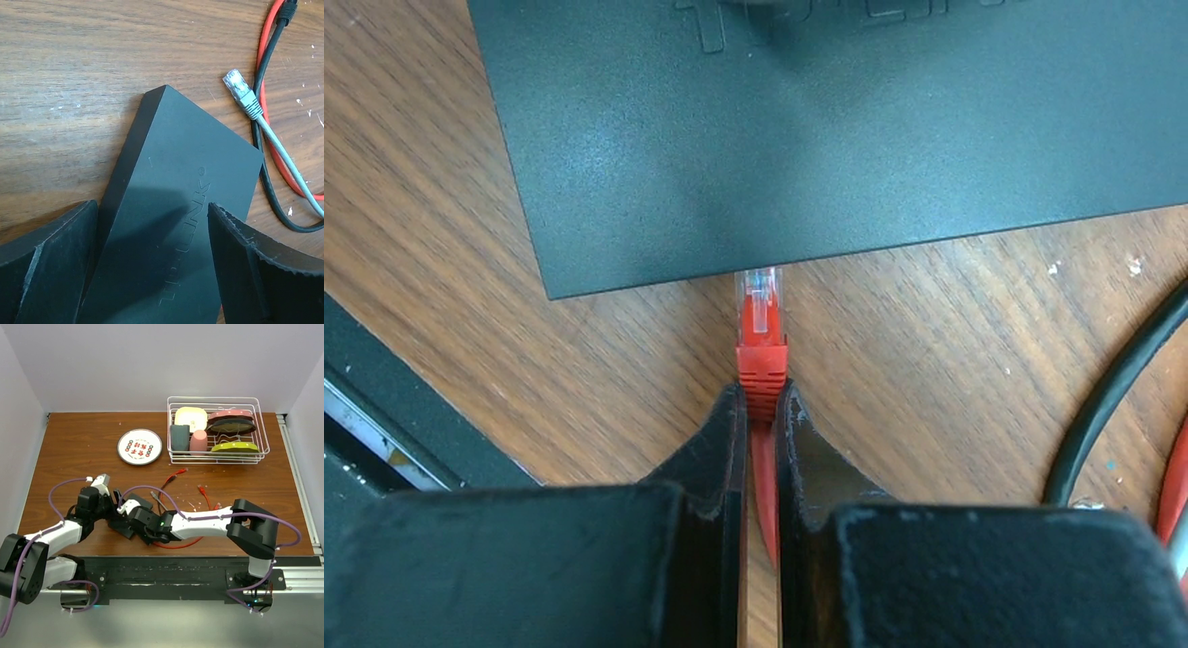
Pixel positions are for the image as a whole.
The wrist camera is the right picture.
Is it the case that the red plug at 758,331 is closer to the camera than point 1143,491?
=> yes
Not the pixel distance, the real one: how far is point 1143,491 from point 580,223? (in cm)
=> Point 580,223 lies at a distance from point 1143,491 of about 17.9 centimeters.
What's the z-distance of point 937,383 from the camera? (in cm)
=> Measured from the camera, point 937,383 is 15.2 centimeters away.
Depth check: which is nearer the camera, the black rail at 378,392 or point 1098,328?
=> Between the black rail at 378,392 and point 1098,328, the one that comes first in depth is point 1098,328.
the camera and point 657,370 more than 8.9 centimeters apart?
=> yes
